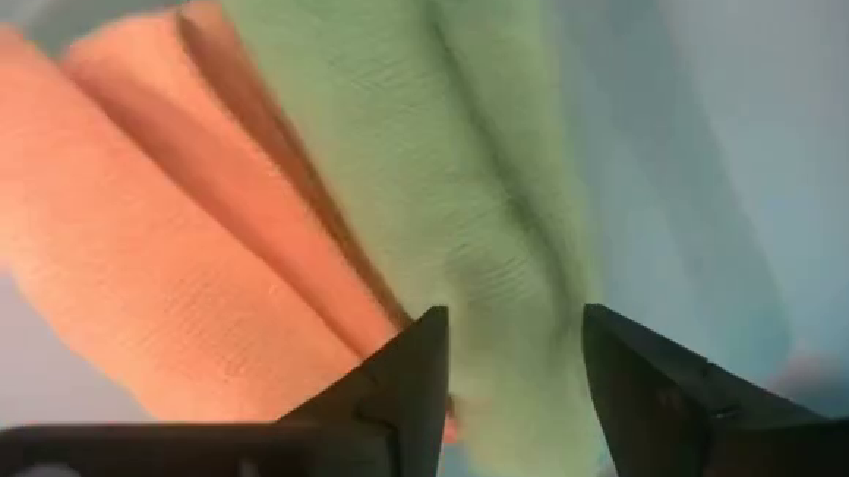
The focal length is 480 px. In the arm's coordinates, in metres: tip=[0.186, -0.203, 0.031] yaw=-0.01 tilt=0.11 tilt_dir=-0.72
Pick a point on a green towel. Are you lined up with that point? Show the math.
Green towel: at (438, 195)
Going straight down, the gripper lands at: (504, 281)
Gap right in the image ~ -0.017 m
Gap up in the image ~ 0.023 m
Image right, in the arm's axes = (cos(yaw), sin(yaw)) = (cos(-0.01), sin(-0.01)) = (1.000, -0.010)
Image up, in the arm's axes = (-sin(yaw), cos(yaw)) = (0.010, 1.000)
Move = gap right * image right + gap up * image up = -0.017 * (1.000, -0.010) + 0.023 * (0.010, 1.000) = (-0.017, 0.023) m
Goal = tip + move = (0.186, -0.203) + (-0.017, 0.023) = (0.169, -0.180) m
Length of the move = sqrt((-0.017)**2 + 0.023**2) = 0.029 m
Lined up (within 0.02 m)? 0.029 >= 0.02, so no
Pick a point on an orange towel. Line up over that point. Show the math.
Orange towel: at (161, 253)
Going straight down, the gripper lands at: (504, 281)
Gap right in the image ~ -0.080 m
Gap up in the image ~ 0.015 m
Image right, in the arm's axes = (cos(yaw), sin(yaw)) = (cos(-0.01), sin(-0.01)) = (1.000, -0.010)
Image up, in the arm's axes = (-sin(yaw), cos(yaw)) = (0.010, 1.000)
Move = gap right * image right + gap up * image up = -0.080 * (1.000, -0.010) + 0.015 * (0.010, 1.000) = (-0.080, 0.016) m
Goal = tip + move = (0.186, -0.203) + (-0.080, 0.016) = (0.106, -0.187) m
Length of the move = sqrt((-0.080)**2 + 0.016**2) = 0.082 m
Lined up already (within 0.02 m)? 0.082 >= 0.02, so no
